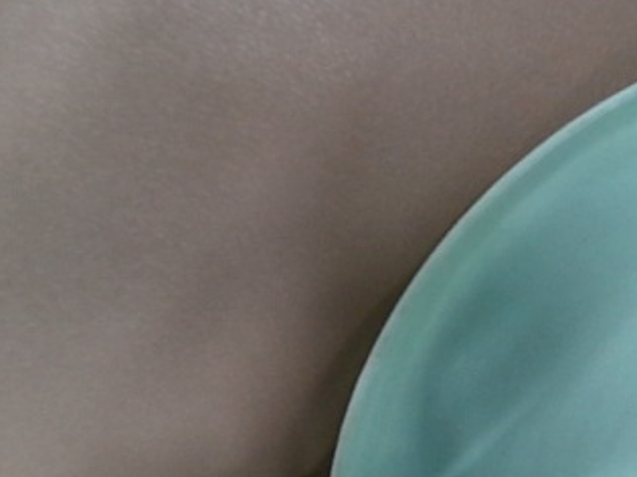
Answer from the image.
Operator: Range to pixel [530, 182]?
Robot: 0.132 metres.
Operator: Range to pixel [134, 134]?
Robot: 0.140 metres.
Operator: Range to pixel [561, 376]?
Robot: 0.135 metres.
Operator: Range to pixel [579, 338]?
Robot: 0.134 metres.
Operator: Range to pixel [555, 61]?
Robot: 0.137 metres.
